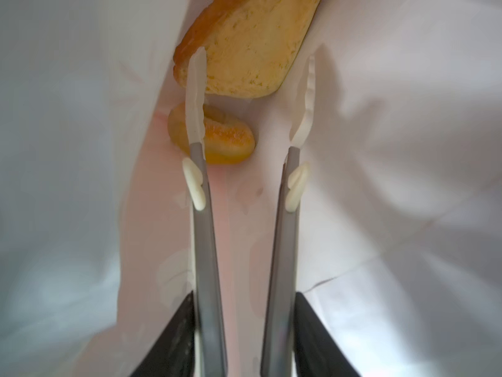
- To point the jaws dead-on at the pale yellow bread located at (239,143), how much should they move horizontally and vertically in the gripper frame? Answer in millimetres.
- 1 mm left and 24 mm up
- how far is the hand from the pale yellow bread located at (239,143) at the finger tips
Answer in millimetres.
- 148 mm
